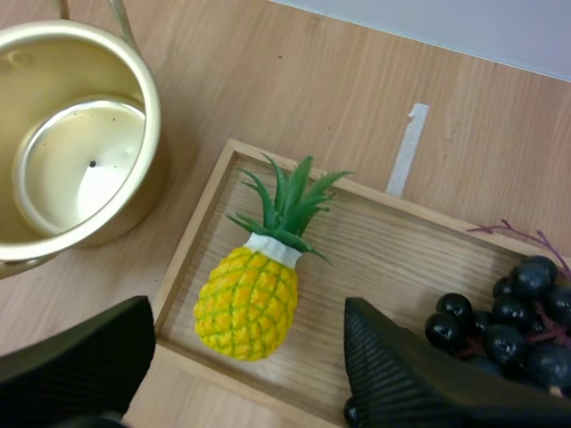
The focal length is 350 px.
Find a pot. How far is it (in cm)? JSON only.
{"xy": [84, 168], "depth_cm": 28.4}
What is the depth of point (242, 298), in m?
0.189
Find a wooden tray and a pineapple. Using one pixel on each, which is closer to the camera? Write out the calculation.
Wooden tray: at (399, 254), depth ≈ 24.4 cm
Pineapple: at (244, 308), depth ≈ 18.8 cm
Compare the depths: 18.8 < 24.4
Closer to the camera: pineapple
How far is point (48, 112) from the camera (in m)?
0.280
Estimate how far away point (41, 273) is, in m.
0.267
